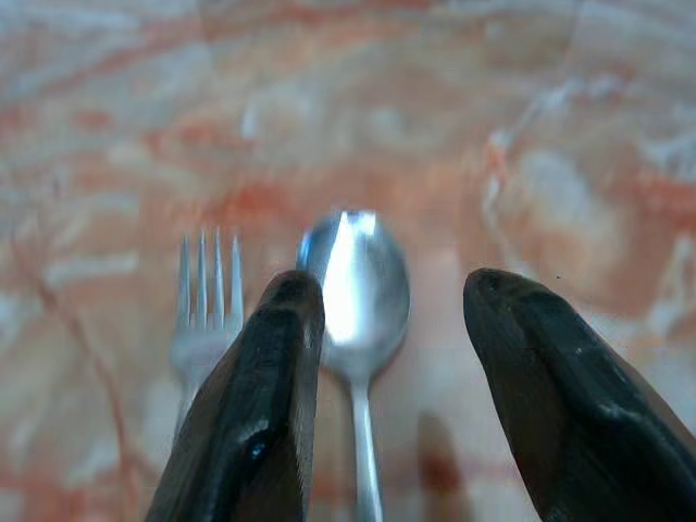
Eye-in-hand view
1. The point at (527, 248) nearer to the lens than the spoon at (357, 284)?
no
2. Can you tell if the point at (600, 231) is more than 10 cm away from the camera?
yes
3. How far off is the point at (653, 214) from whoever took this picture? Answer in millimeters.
About 182 mm.
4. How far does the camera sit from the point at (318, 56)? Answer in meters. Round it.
Around 0.29 m.
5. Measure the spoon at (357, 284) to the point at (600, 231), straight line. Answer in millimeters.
Around 108 mm, point to point.
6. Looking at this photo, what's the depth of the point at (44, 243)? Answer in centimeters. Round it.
Roughly 18 cm.
